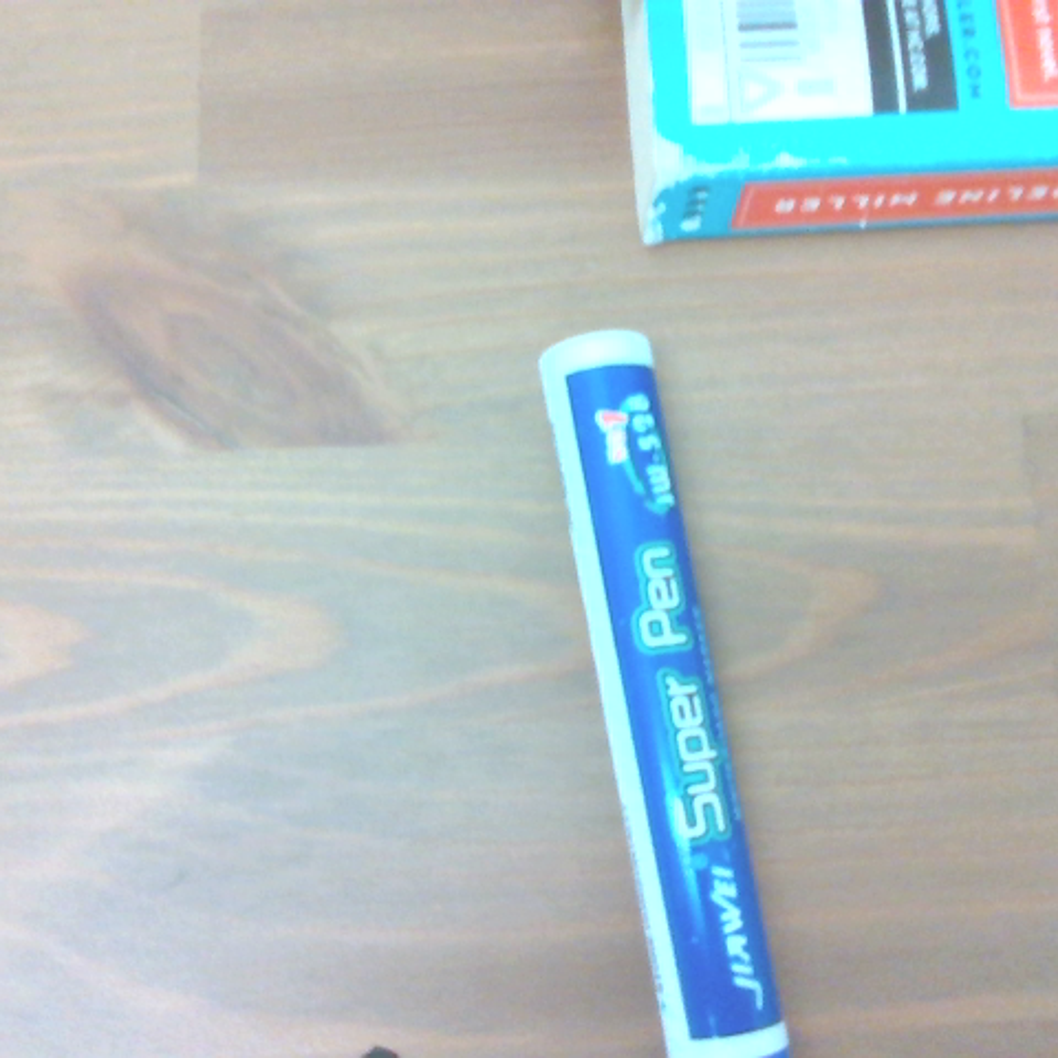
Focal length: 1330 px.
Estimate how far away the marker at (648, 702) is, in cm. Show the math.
Physical span ≈ 1.7 cm
Edges: (601, 712), (716, 689)
Apparent span = √((716 − 601)² + (712 − 689)²) = 117 px
Distance = focal length × physical span ÷ apparent span = 1330 × 1.7 ÷ 117 = 19.3 cm
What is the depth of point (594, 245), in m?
0.217
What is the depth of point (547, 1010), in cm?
19.2
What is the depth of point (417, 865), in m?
0.197
